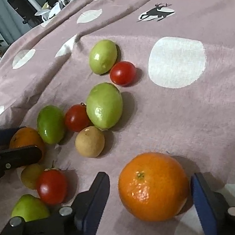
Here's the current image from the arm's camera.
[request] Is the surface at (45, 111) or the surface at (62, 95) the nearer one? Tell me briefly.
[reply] The surface at (45, 111).
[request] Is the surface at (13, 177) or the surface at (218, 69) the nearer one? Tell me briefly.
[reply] The surface at (218, 69).
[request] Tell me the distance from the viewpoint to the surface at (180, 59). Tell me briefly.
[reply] Depth: 0.184 m.
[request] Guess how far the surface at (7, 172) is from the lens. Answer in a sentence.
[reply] It's roughly 0.194 m from the lens.
